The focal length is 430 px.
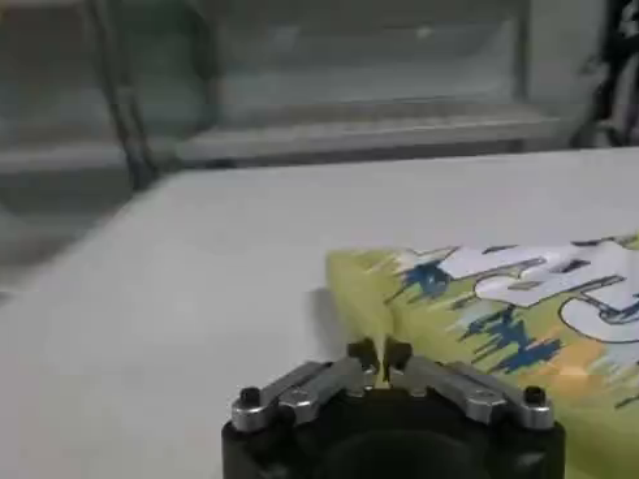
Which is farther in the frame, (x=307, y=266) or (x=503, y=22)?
(x=503, y=22)

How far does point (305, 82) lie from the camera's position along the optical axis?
1.307m

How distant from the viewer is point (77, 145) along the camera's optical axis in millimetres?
1176

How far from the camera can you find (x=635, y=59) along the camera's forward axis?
3.231 feet

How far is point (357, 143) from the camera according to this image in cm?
100.4

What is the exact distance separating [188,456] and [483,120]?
3.342 ft

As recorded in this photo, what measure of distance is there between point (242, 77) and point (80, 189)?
0.673 meters

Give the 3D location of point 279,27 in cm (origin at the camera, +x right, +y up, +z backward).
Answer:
(-11.4, 60.9, -125.5)

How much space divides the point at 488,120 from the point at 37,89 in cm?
136.5

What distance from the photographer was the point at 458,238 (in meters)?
0.355

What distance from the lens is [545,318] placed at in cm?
23.4

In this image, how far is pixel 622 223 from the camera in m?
0.343

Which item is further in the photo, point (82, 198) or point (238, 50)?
point (82, 198)

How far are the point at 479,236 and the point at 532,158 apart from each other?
0.775 feet

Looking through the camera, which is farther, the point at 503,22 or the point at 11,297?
the point at 503,22

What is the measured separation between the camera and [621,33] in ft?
3.404

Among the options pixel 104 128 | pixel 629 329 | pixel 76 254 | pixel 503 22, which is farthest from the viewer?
pixel 104 128

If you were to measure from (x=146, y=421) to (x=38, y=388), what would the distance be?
8.0 centimetres

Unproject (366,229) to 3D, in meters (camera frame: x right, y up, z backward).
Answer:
(0.043, 0.009, -0.390)

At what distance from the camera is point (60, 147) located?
1.167 m

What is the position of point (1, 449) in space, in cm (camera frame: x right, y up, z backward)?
(-15.2, -10.1, -21.6)

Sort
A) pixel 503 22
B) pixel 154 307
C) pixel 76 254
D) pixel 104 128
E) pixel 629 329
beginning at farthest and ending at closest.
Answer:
pixel 104 128, pixel 503 22, pixel 76 254, pixel 154 307, pixel 629 329

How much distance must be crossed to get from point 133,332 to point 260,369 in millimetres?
101
